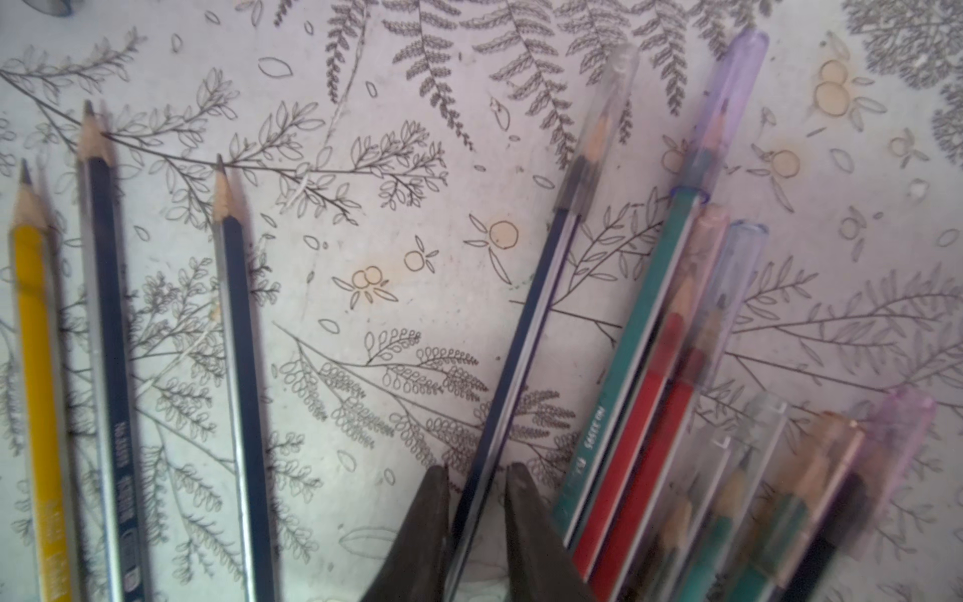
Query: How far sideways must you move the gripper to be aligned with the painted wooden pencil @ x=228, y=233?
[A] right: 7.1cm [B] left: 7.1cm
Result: [B]
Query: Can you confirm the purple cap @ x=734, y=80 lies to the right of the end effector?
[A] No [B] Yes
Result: [B]
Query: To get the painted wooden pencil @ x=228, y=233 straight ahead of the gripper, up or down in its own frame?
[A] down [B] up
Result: [B]
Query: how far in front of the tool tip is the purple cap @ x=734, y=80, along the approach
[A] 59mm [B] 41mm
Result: [A]
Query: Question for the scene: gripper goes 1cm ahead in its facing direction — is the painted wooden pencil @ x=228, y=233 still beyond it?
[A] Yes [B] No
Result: [A]
